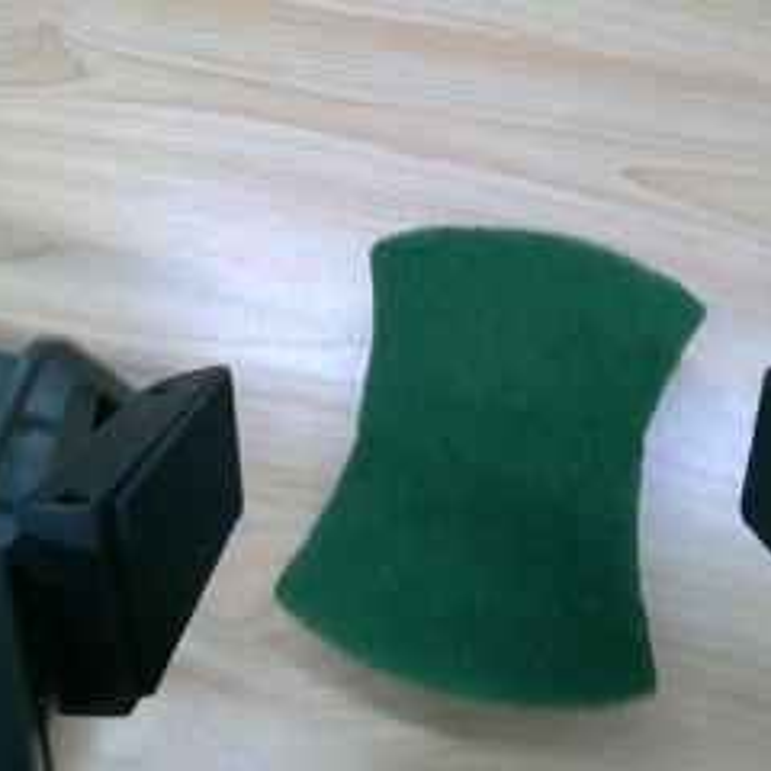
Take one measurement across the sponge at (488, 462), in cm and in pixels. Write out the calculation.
Real size: about 9.9 cm
Edge pixels: (459, 694), (517, 232)
Size in the image = sqrt((517 - 459)^2 + (694 - 232)^2) = 466 px
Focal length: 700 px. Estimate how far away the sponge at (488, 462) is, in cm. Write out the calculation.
Depth = focal length * real size / size in the image = 700 * 9.9 / 466 = 14.9 cm
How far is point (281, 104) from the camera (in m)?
0.213
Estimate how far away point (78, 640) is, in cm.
6.7
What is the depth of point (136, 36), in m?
0.227
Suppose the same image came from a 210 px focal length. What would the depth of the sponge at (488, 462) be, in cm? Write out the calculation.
Depth = focal length * real size / size in the image = 210 * 9.9 / 466 = 4.5 cm
